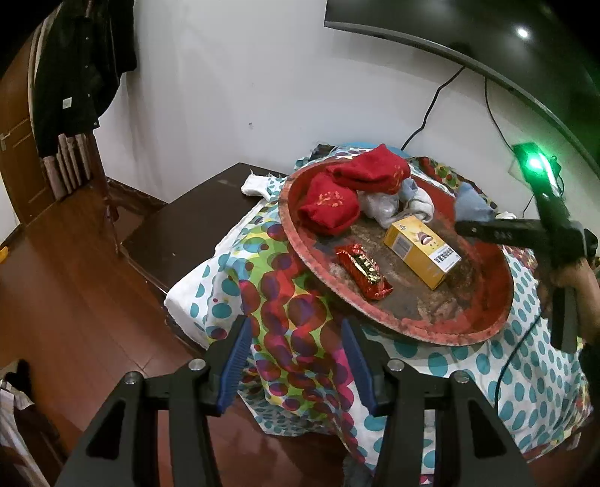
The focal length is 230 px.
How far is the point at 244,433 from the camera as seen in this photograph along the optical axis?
0.554m

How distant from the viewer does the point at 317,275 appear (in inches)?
6.62

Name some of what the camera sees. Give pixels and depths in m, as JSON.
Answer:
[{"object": "dark wooden table", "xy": [195, 232], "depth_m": 0.454}, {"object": "tray", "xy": [413, 330], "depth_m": 0.141}]

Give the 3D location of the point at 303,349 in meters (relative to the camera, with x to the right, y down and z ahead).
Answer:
(0.007, 0.078, 0.187)

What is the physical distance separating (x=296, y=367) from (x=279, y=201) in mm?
166

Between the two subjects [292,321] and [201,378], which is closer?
[201,378]

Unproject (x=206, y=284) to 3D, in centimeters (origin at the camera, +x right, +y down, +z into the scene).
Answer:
(-14.4, 4.2, 34.9)

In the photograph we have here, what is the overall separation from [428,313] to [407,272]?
55 millimetres

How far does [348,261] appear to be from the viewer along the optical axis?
0.216 metres

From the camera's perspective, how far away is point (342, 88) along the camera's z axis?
442 millimetres

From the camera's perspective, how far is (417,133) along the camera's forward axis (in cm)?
43.1

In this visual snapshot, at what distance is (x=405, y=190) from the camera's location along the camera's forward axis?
0.923 ft

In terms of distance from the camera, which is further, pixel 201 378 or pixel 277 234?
pixel 277 234

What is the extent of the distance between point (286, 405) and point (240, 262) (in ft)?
0.598

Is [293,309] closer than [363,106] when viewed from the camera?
Yes

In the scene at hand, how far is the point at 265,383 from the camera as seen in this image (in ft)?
0.775

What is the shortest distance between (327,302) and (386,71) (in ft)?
1.730

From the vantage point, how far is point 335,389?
18.4 cm
